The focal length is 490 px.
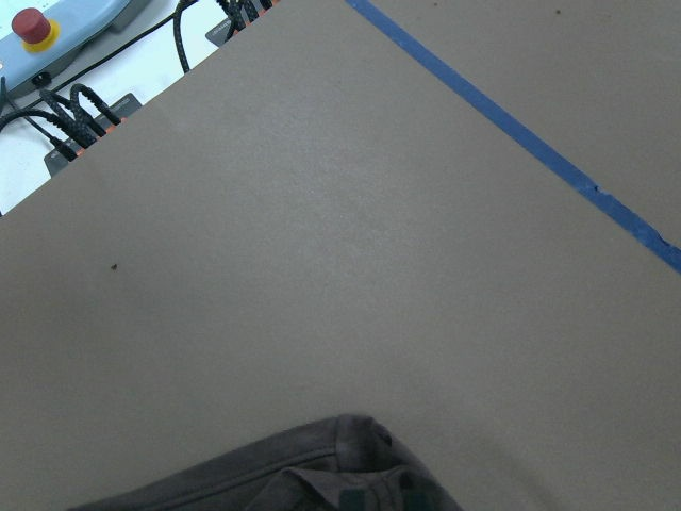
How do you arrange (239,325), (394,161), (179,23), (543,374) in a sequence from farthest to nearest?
(179,23) > (394,161) > (239,325) > (543,374)

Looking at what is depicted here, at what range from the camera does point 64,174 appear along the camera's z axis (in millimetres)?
303

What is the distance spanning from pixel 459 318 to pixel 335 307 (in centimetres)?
6.2

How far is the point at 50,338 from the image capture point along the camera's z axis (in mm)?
267

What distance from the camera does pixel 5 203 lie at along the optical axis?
0.414 meters

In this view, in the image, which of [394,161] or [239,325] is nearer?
[239,325]

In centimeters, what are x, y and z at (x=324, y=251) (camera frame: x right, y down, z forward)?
(-1.0, -0.1, 26.2)

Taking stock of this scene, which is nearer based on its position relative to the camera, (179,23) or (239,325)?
(239,325)

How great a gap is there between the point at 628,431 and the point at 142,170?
28.8 cm

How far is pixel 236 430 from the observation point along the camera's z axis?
237 mm

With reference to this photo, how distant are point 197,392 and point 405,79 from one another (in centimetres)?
21.1

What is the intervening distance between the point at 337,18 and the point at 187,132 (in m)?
0.121

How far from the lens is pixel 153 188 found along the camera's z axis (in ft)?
0.954

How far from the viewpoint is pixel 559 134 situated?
266 millimetres

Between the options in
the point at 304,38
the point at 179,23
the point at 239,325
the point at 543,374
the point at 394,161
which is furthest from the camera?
the point at 179,23

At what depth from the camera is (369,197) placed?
0.270m

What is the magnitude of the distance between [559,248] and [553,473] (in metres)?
0.104

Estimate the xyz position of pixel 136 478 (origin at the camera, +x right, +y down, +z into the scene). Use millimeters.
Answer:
(-98, 108, 235)

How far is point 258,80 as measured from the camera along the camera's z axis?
0.308 m

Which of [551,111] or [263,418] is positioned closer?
[263,418]

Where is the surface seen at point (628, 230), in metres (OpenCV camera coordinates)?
(0.142, -0.012, 0.243)

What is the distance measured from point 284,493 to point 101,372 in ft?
0.380

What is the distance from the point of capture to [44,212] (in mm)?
295
